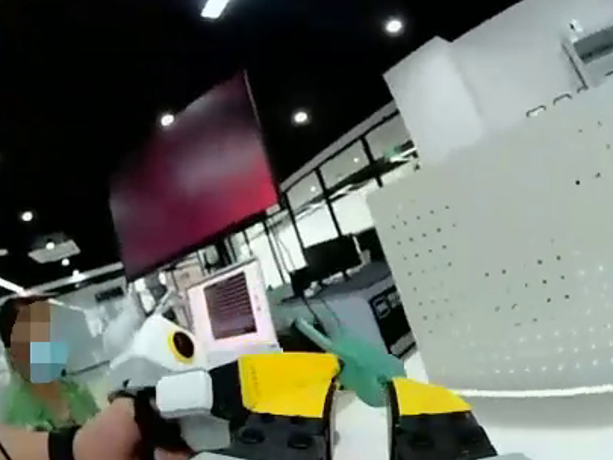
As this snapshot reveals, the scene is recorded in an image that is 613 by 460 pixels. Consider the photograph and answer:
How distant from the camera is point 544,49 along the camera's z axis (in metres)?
1.78

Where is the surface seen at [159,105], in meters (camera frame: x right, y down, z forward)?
(-1.609, -1.300, 2.979)

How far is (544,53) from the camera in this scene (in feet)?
5.88

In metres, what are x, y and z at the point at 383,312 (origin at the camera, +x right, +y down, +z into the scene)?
(0.561, 0.616, 2.270)

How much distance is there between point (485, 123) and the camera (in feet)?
7.43

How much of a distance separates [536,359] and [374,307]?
1960mm

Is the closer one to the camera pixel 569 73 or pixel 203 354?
pixel 203 354

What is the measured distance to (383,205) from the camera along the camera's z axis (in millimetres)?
494

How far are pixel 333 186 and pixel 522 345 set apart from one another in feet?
14.71

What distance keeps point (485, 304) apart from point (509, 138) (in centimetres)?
22.7

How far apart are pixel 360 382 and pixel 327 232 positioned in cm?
489.8

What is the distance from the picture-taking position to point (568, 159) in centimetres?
25.7

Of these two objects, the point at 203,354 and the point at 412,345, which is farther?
the point at 412,345

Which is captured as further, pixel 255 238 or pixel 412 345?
pixel 255 238

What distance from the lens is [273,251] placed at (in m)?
6.10

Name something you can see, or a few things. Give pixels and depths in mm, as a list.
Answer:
- green hook [359, 365]: 135 mm

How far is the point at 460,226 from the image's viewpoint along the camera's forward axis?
391mm

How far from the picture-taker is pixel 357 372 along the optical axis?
0.444ft
